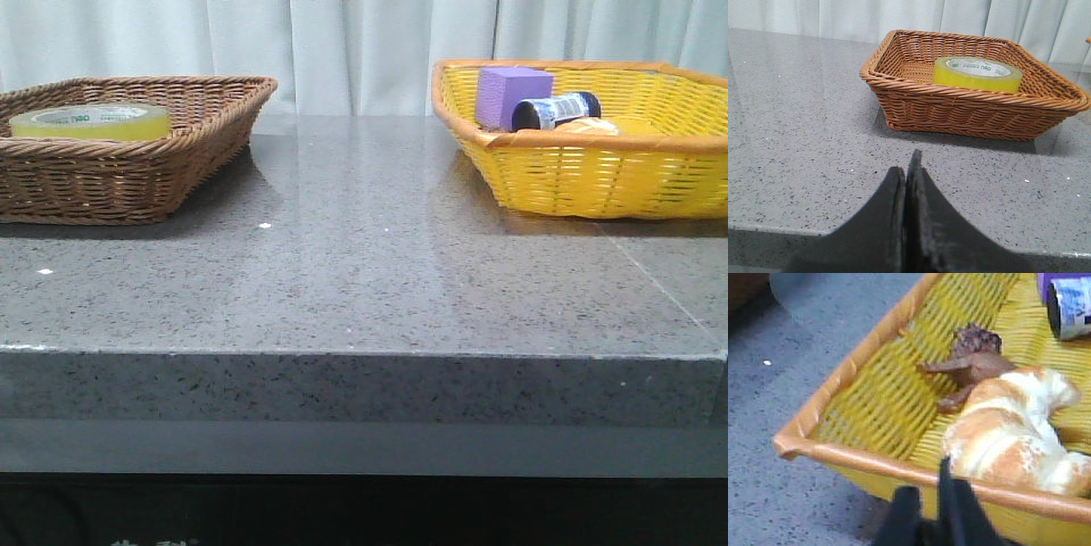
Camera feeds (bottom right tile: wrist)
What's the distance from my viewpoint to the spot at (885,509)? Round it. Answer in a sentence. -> The spot at (885,509) is at a depth of 36 cm.
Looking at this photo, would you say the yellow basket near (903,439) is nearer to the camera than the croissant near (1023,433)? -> no
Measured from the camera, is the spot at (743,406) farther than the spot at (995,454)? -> yes
